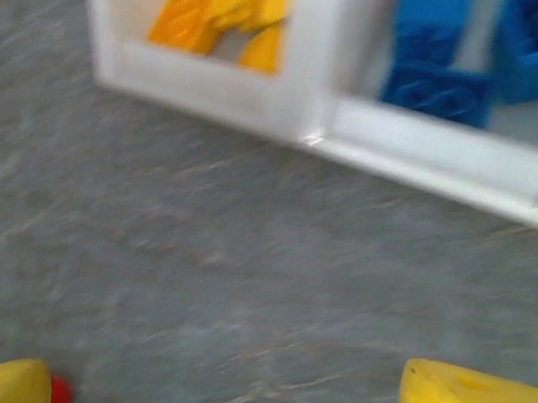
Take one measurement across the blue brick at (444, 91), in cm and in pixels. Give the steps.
True span: about 4.6 cm
Edge pixels: (388, 78), (490, 103)
Apparent span = sqrt((490 - 388)^2 + (103 - 78)^2) = 105 px
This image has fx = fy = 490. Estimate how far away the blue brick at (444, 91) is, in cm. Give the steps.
Depth = focal length * true span / apparent span = 490 * 4.6 / 105 = 21.5 cm
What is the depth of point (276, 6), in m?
0.241
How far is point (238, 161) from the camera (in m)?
0.266
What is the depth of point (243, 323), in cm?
23.5
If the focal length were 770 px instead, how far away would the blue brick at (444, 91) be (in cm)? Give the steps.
Depth = focal length * true span / apparent span = 770 * 4.6 / 105 = 33.7 cm
